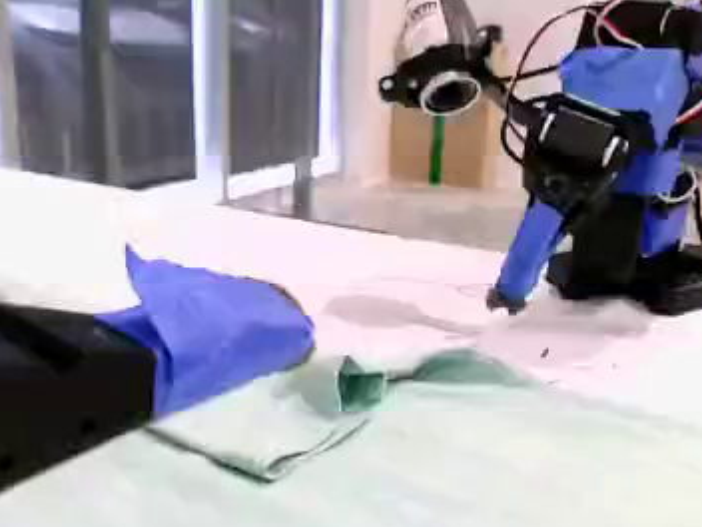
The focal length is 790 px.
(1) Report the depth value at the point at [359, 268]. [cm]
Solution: about 30.3cm
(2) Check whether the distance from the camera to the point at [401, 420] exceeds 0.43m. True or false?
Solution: false
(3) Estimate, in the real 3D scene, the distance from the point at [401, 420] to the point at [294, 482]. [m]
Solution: about 0.037m
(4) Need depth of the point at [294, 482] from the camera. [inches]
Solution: about 6.2in
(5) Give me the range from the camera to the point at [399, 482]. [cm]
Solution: about 15.9cm
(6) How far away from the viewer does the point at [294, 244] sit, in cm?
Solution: about 32.9cm
